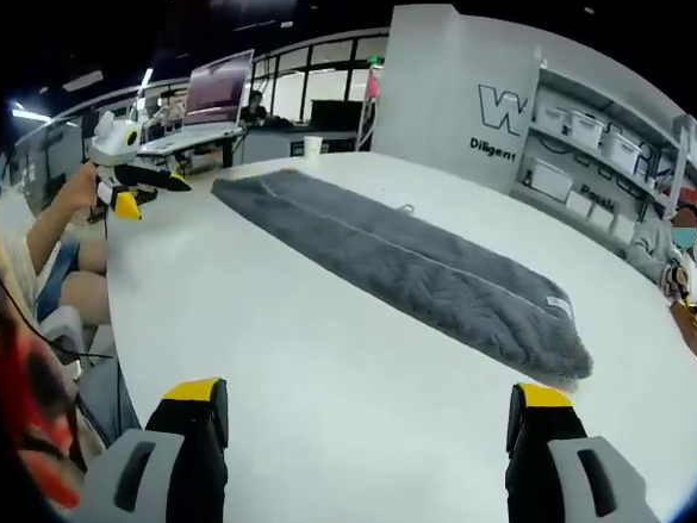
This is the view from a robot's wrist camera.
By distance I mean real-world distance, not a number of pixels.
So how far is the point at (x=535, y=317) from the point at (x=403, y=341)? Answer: 6.9 in.
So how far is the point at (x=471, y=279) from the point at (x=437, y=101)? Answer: 107.2 in.
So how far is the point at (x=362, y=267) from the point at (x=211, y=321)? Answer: 6.9 in.
